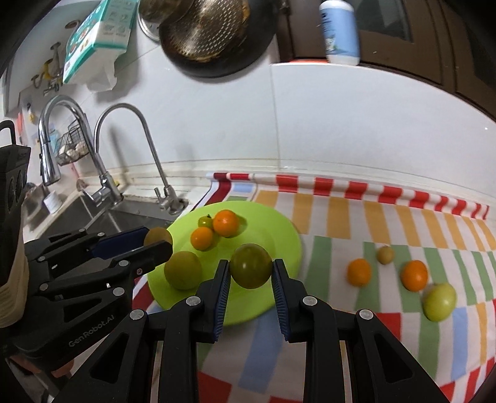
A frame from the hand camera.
The distance from the sink tap at x=171, y=203 to the lime green plate at x=264, y=225 is 22 centimetres.
Of the sink tap at x=171, y=203 and the lime green plate, the lower depth value goes to the lime green plate.
From the lens, the yellow-green fruit at x=183, y=267 is about 21 centimetres away.
